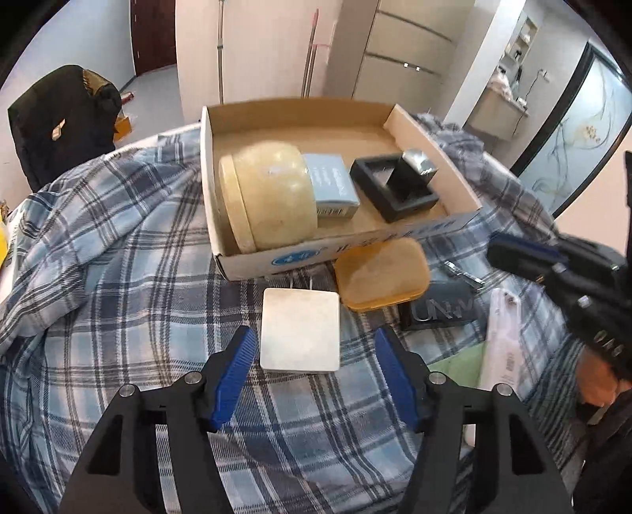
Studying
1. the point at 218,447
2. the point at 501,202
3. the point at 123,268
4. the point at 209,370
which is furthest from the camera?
the point at 501,202

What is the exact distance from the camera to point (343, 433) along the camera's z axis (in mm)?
124

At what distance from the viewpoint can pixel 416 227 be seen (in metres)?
0.173

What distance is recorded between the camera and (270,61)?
1042 millimetres

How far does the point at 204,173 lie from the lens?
0.144 metres

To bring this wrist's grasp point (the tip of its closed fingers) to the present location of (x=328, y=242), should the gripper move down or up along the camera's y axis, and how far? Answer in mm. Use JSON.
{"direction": "up", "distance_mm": 50}

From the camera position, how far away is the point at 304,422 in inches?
4.91

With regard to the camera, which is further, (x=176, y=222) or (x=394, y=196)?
(x=394, y=196)

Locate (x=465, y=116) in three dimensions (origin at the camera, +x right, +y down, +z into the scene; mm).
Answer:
(1085, -1095, 1265)

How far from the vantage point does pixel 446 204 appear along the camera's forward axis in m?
0.234

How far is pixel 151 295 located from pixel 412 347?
19.1 centimetres

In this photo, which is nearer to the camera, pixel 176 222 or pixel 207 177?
pixel 207 177

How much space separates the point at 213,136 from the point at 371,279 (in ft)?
0.722

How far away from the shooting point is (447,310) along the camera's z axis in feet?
0.519

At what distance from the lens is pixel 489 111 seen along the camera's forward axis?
3.941 ft

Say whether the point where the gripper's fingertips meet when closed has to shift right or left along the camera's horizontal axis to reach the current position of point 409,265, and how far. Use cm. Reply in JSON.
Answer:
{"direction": "right", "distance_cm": 6.1}

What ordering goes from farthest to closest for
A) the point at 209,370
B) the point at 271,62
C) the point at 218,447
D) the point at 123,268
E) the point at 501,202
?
the point at 271,62 → the point at 501,202 → the point at 123,268 → the point at 218,447 → the point at 209,370

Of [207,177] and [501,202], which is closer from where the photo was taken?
[207,177]

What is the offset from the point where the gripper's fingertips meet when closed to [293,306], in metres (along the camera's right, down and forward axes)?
(-0.013, -0.012, 0.008)

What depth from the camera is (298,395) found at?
0.434ft

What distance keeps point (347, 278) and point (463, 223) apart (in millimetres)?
150

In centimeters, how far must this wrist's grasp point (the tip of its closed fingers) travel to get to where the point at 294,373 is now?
3.4

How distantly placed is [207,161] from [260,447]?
0.192 metres

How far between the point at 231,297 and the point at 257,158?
0.090m

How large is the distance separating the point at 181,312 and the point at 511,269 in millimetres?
207

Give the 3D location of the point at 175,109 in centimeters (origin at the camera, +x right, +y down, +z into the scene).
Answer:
(-121.5, -135.8, 150.9)

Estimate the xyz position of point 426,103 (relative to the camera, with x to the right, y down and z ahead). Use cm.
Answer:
(65.7, -97.7, 109.9)
